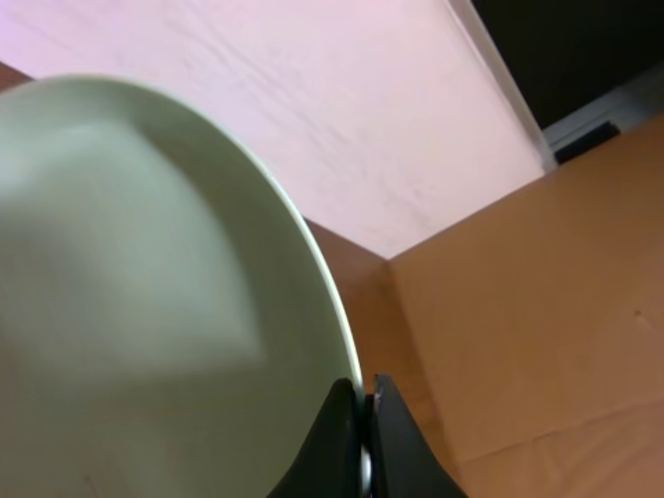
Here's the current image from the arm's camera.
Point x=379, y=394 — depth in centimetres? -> 8.1 centimeters.
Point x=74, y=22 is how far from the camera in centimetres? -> 40.3 centimeters.
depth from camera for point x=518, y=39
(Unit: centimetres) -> 57.0 centimeters.
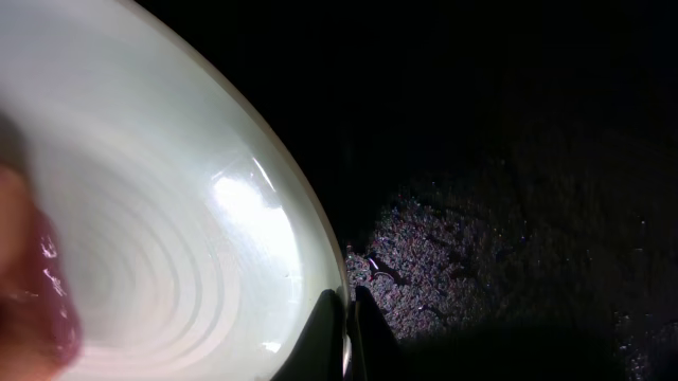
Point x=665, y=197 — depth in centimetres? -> 9.4 centimeters.
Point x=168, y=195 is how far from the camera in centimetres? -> 9.8 centimeters.
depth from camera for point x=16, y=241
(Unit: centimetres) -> 10.6 centimeters.
